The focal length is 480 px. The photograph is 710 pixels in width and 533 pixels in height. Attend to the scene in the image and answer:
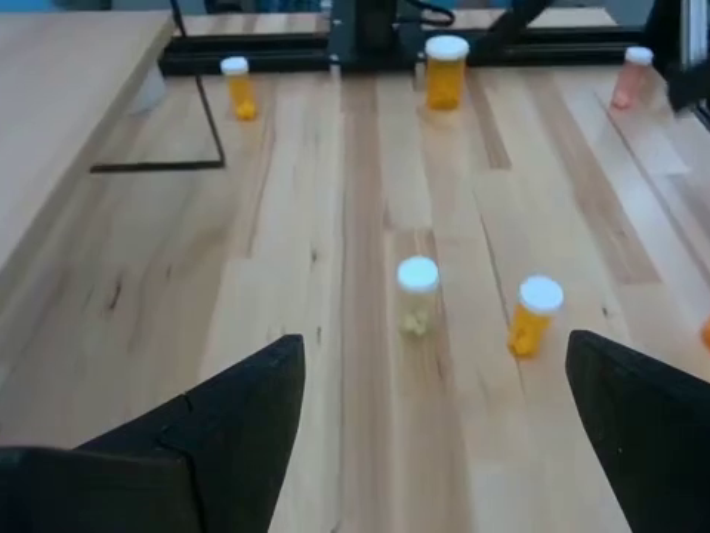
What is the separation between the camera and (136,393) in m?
0.330

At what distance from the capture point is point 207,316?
369mm

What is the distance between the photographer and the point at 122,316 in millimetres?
375

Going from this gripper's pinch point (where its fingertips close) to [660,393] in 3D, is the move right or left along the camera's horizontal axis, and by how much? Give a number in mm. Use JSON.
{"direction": "right", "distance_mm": 29}

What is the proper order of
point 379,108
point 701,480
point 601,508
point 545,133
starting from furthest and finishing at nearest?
point 379,108
point 545,133
point 601,508
point 701,480

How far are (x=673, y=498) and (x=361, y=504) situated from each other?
23.2 centimetres

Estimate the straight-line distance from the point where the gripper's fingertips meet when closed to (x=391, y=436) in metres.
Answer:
0.208

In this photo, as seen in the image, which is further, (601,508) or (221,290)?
(221,290)

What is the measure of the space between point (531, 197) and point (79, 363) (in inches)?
15.49

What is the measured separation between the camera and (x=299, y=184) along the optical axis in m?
0.470

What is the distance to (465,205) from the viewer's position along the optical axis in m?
0.438

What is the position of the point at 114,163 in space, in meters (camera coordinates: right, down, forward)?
(-0.246, -0.105, 0.510)

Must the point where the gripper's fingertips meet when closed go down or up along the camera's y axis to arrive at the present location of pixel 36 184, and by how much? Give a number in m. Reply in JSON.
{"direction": "up", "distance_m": 0.060}

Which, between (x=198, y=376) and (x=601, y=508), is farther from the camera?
(x=198, y=376)

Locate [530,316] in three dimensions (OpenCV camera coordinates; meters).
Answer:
(0.111, 0.031, 0.294)

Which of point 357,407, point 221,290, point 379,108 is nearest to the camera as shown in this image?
point 357,407

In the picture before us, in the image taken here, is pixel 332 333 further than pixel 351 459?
Yes

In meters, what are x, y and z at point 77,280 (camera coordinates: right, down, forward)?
(-0.224, 0.012, 0.403)

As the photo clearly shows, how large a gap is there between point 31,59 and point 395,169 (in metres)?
0.297

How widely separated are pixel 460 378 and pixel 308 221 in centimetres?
19.7

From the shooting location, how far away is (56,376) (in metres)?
0.344

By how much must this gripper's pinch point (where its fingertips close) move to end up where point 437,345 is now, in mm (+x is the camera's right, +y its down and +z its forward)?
(41, 36, 230)

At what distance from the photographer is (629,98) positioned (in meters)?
0.532

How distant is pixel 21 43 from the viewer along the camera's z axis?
354mm

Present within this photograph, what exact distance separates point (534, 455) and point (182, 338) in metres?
0.254

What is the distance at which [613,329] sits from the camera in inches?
13.29

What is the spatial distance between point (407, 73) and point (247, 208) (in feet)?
0.989
